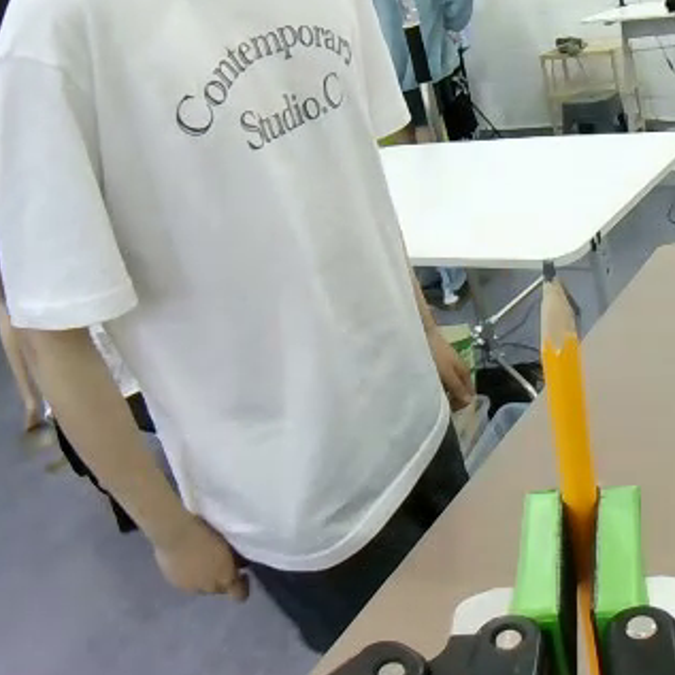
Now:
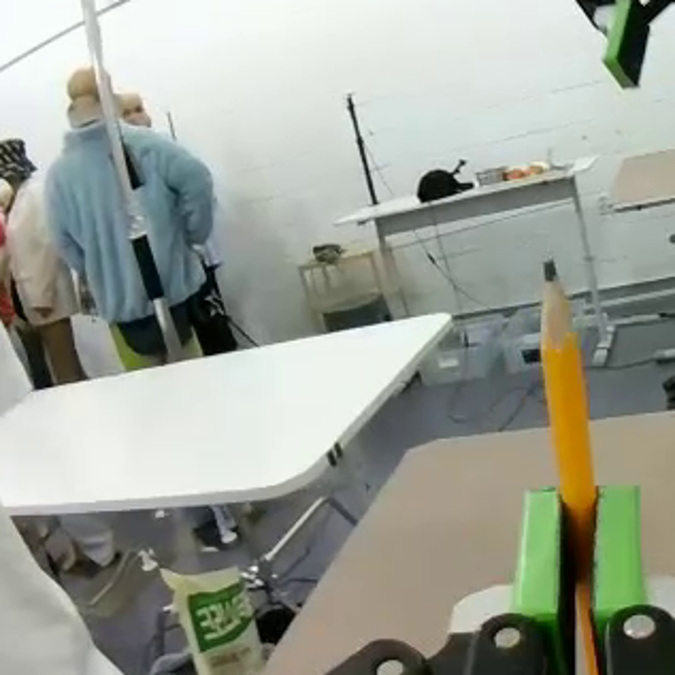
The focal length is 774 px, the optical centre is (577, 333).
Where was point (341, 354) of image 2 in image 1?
[591, 160]
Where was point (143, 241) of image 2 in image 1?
[415, 30]
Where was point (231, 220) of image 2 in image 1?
[477, 5]
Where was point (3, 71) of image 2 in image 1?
out of view
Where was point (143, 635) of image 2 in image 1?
hidden
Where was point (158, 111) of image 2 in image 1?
out of view
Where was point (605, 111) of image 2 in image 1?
out of view
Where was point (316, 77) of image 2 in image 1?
out of view
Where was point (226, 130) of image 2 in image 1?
out of view
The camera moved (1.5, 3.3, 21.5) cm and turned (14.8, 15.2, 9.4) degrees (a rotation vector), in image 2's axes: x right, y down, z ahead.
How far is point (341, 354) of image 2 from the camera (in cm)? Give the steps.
Match in image 1: (591, 160)
Lens distortion: too large to triangulate
Depth ~ 119.2 cm
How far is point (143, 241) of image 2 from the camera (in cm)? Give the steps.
Match in image 1: (415, 30)
Lens distortion: too large to triangulate
Depth ~ 160.8 cm
